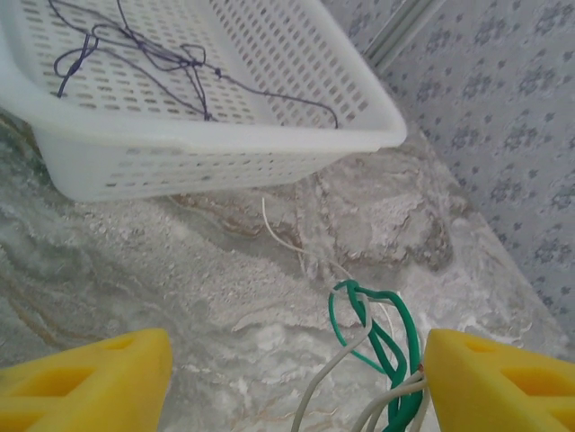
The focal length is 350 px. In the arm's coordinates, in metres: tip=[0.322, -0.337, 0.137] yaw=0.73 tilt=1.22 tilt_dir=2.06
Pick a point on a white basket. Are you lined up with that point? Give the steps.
White basket: at (225, 145)
Going straight down, the gripper lands at: (161, 424)
Offset right in the image ~ -0.025 m (as if seen from straight overhead; perspective puts the point's pixel right of the landing spot)
Offset up in the image ~ 0.089 m
Image right, in the arm's axes = (cos(yaw), sin(yaw)) = (cos(0.73), sin(0.73)) = (0.745, 0.667)
Image up, in the arm's axes = (-sin(yaw), cos(yaw)) = (-0.667, 0.745)
Move = offset right * image right + offset up * image up = -0.025 * (0.745, 0.667) + 0.089 * (-0.667, 0.745) = (-0.078, 0.050) m
Goal = tip + move = (0.322, -0.337) + (-0.078, 0.050) = (0.244, -0.287) m
Length of the move = sqrt((-0.078)**2 + 0.050**2) = 0.093 m
Lined up (within 0.02 m)? 0.093 >= 0.02, so no
